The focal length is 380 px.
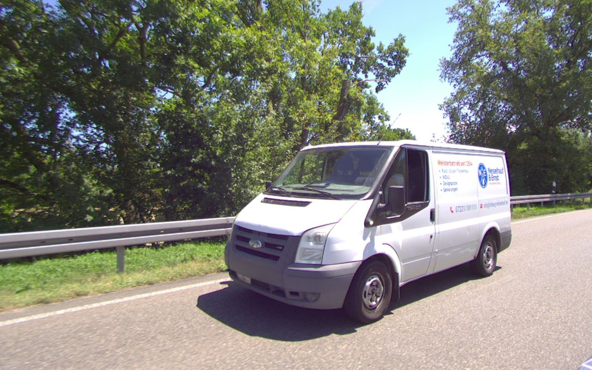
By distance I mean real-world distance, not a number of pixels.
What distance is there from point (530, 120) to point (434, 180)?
81.1ft

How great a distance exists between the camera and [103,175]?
10.3m

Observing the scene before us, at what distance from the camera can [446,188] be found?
4.97 metres

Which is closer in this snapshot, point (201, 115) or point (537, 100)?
point (201, 115)

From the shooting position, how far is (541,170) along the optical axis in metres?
24.6

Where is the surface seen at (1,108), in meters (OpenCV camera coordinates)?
(-6.98, -1.76, 8.87)

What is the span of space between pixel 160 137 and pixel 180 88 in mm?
1395

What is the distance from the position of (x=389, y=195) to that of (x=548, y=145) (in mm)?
28615

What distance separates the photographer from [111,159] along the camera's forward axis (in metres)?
10.0

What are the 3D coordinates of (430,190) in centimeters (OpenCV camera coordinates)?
(184, 7, 526)

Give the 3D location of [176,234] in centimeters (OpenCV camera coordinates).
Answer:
(-199, 79, 634)

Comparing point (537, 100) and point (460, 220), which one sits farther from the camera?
point (537, 100)

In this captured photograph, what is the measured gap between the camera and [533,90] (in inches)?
985

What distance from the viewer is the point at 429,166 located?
16.9 feet

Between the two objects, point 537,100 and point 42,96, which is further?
point 537,100

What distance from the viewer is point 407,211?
13.9 feet

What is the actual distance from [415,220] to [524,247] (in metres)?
5.07

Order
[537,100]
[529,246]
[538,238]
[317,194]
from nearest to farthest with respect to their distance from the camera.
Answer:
[317,194]
[529,246]
[538,238]
[537,100]

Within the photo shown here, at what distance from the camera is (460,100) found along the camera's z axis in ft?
115

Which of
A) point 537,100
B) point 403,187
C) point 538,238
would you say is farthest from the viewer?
point 537,100

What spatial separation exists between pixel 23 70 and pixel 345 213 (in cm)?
919

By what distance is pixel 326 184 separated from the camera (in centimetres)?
497

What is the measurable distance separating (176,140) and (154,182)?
50.2 inches
